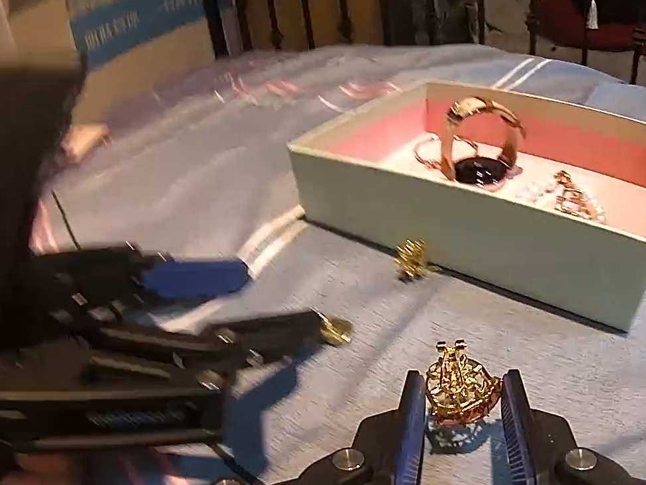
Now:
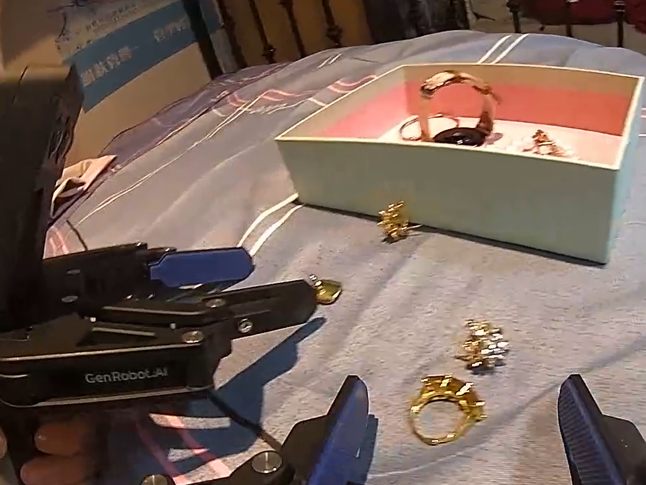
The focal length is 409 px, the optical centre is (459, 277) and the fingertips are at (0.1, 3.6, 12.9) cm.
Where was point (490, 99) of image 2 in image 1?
[517, 132]
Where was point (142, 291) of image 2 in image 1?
[129, 296]
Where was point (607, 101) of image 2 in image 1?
[640, 153]
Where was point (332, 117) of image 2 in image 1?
[349, 130]
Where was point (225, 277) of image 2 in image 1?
[220, 291]
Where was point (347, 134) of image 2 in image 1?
[367, 155]
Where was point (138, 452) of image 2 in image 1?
[126, 475]
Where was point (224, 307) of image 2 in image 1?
[233, 340]
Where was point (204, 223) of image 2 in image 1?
[199, 225]
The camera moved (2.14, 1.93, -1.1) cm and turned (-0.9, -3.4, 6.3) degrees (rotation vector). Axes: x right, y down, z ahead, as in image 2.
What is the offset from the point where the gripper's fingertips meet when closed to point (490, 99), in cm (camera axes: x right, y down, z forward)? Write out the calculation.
In image 1: (517, 132)
Lens distortion: small
Without the rotation = (517, 132) rotated by (0.9, 3.4, -6.3) degrees = (525, 116)
Shift in x = 525 − 490 = 35 px
Pixels from centre = 525 − 459 = 66 px
Depth = (focal length × move right − pixels from centre × move ahead) / shift = (409 × 2.14 − 66 × (-1.1)) / 35 = (875.26 − (-72.6)) / 35 = 947.86 / 35 = 27.1 cm
Right of the camera ≈ 2.2 cm
Down from the camera ≈ -12.7 cm
From the fingertips = (right, down, depth) − fingertips = (2.2, -12.7, 27.1) − (0.1, 3.6, 12.9) = (2.1, -16.3, 14.2) cm
Would closing now pinch that exact spot? no
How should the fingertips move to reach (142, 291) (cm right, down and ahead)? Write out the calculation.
In image 1: (129, 296)
Lens distortion: too large to triangulate
Depth ≈ 16.2 cm
Right of the camera ≈ -16.2 cm
Down from the camera ≈ 0.8 cm
From the fingertips = (right, down, depth) − fingertips = (-16.2, 0.8, 16.2) − (0.1, 3.6, 12.9) = (-16.3, -2.8, 3.3) cm
Would closing now pinch that exact spot? no
